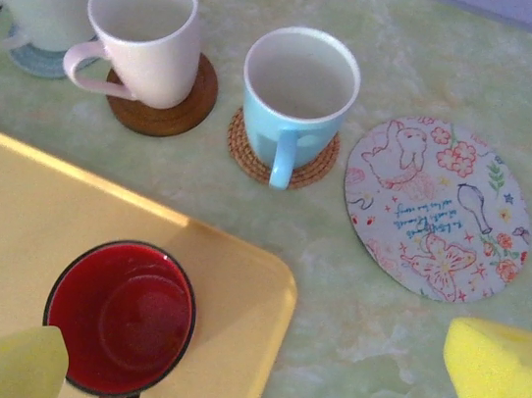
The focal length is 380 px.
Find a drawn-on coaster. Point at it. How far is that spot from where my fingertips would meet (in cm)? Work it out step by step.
Where the fingertips would meet: at (255, 340), depth: about 9.3 cm
Drawn-on coaster: at (436, 204), depth: about 35.4 cm
Ahead = object depth - fingertip depth = 35.4 - 9.3 = 26.1 cm
Right of the fingertips: about 17.3 cm
Down from the fingertips: about -2.4 cm
Total distance = sqrt(ahead^2 + right^2 + down^2) = sqrt(26.1^2 + 17.3^2 + (-2.4)^2) = 31.4 cm
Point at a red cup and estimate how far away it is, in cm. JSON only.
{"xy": [122, 302], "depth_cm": 29.9}
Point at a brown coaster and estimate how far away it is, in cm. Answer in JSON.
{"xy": [168, 122], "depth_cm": 36.3}
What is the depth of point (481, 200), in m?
0.358
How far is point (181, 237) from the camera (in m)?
0.328
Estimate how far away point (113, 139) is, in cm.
36.4
